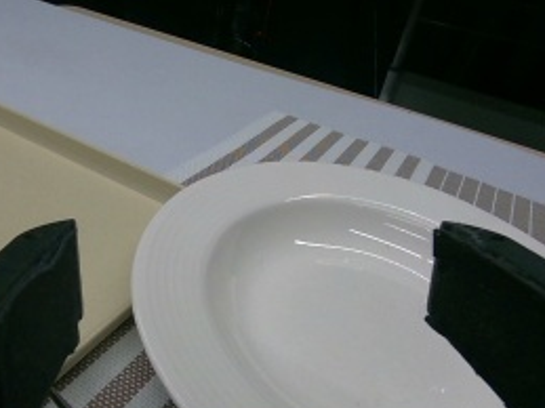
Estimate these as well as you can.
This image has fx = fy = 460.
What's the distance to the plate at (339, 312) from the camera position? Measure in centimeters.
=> Looks like 21.7 cm.
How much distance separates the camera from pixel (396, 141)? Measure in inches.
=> Around 17.0 in.
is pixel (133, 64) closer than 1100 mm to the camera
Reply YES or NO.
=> YES
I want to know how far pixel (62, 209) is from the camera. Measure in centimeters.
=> I'd estimate 24.6 cm.
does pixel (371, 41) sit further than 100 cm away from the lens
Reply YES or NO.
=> YES
